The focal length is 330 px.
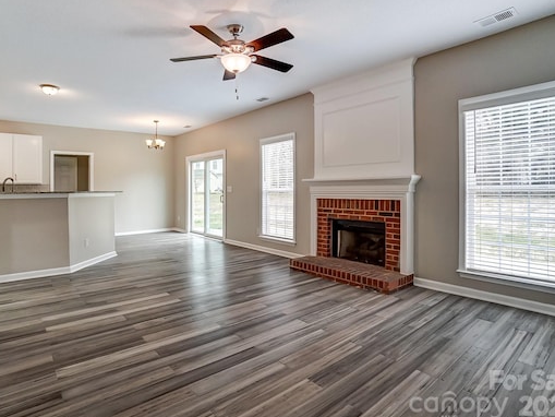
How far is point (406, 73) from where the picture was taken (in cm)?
420

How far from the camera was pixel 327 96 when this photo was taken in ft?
16.6

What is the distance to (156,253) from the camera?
238 inches

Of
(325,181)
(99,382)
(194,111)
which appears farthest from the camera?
(194,111)

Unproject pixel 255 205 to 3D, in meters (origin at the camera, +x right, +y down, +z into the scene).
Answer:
(-0.45, -0.06, 6.60)

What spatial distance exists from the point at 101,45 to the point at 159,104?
2.44 meters

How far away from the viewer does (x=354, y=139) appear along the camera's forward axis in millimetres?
4774

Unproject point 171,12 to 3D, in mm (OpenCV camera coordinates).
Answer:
(-951, -1756, 2860)

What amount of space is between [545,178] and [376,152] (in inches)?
70.5

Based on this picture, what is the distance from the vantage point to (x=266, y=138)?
628cm

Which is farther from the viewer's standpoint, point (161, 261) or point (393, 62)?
point (161, 261)

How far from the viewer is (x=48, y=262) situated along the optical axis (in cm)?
440

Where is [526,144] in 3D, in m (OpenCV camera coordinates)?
(2.42, -0.63, 3.41)

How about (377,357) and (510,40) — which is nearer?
(377,357)

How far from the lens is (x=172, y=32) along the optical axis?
10.6ft

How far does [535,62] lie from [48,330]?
5101mm

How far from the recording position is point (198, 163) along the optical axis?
8.49 metres

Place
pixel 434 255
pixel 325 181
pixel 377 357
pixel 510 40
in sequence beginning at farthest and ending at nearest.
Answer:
pixel 325 181, pixel 434 255, pixel 510 40, pixel 377 357

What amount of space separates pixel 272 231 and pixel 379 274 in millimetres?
2543

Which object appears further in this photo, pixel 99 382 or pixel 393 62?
pixel 393 62

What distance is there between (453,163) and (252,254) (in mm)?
3549

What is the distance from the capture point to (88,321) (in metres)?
2.90

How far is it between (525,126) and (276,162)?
3.67 metres
